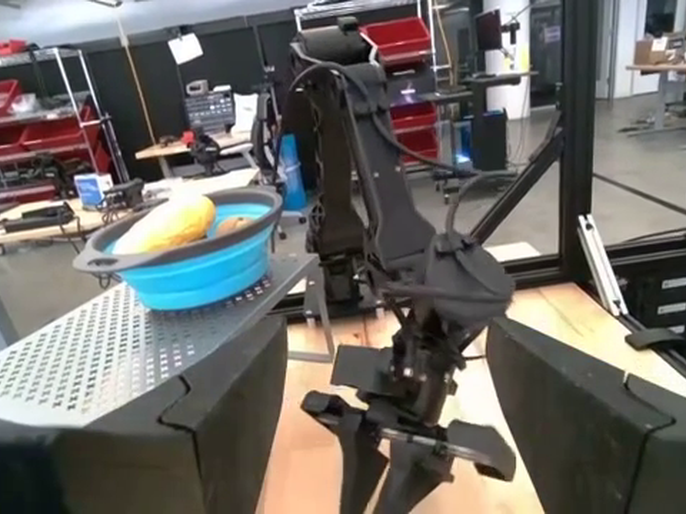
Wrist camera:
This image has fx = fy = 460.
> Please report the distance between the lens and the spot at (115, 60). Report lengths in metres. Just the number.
3.8
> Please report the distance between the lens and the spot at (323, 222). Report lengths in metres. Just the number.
0.7
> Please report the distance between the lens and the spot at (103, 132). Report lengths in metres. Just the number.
4.0
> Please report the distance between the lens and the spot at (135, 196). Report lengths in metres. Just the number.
2.1
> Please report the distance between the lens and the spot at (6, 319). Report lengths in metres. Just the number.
2.5
